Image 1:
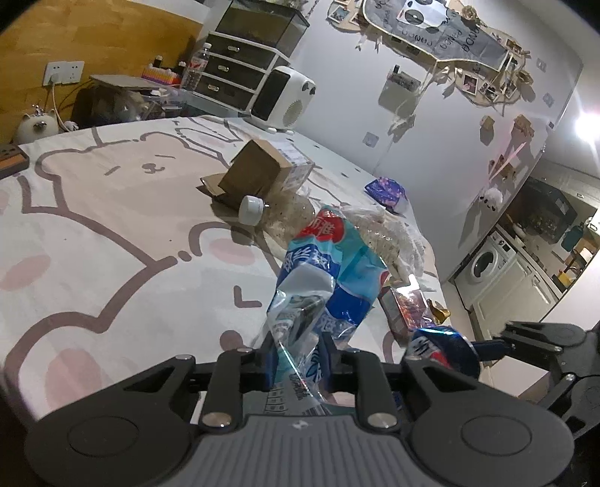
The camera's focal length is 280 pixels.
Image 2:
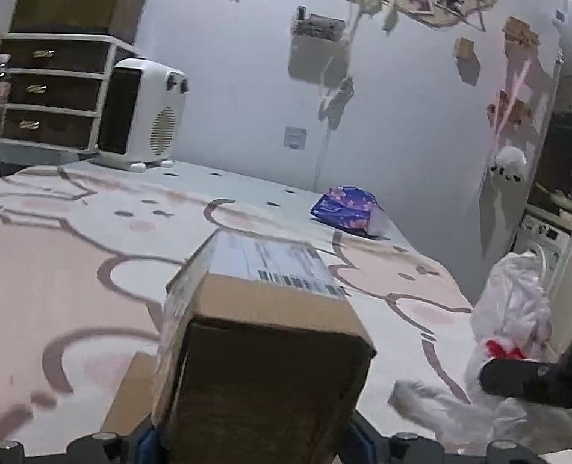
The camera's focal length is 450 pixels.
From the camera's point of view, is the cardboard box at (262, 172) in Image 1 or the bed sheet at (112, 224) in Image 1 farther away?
The cardboard box

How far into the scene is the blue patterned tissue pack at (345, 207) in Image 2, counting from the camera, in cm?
Around 79.9 cm

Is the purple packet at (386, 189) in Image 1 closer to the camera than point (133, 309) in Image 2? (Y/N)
N

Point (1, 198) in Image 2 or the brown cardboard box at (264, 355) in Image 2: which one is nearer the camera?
The brown cardboard box at (264, 355) in Image 2

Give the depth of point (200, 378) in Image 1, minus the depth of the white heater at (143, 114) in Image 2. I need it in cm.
-78.3 cm

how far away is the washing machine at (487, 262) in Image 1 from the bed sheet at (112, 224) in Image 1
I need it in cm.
Around 323.8 cm

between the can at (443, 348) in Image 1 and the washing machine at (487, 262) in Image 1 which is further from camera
The washing machine

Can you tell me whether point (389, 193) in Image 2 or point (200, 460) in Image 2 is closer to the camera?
Point (200, 460) in Image 2

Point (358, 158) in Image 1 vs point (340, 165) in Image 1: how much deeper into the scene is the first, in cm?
Around 17.7 cm

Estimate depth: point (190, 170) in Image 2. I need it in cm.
Around 106.1 cm

